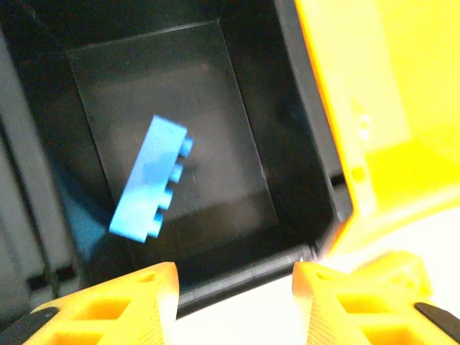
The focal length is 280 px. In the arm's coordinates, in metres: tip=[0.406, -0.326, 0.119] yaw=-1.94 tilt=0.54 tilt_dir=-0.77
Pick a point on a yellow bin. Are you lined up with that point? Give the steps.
Yellow bin: at (385, 57)
Spot straight below the gripper: (202, 232)
Offset right in the image: about 0.138 m
Offset up in the image: about 0.125 m
Image right, in the arm's axes = (cos(yaw), sin(yaw)) = (cos(-1.94), sin(-1.94)) = (-0.361, -0.933)
Image up, in the arm's axes = (-sin(yaw), cos(yaw)) = (0.933, -0.361)
Move = offset right * image right + offset up * image up = 0.138 * (-0.361, -0.933) + 0.125 * (0.933, -0.361) = (0.067, -0.174) m
Target = tip + move = (0.406, -0.326) + (0.067, -0.174) = (0.473, -0.500) m
Length of the move = sqrt(0.067^2 + (-0.174)^2) = 0.186 m
Lined up (within 0.02 m)? 0.186 >= 0.02, so no
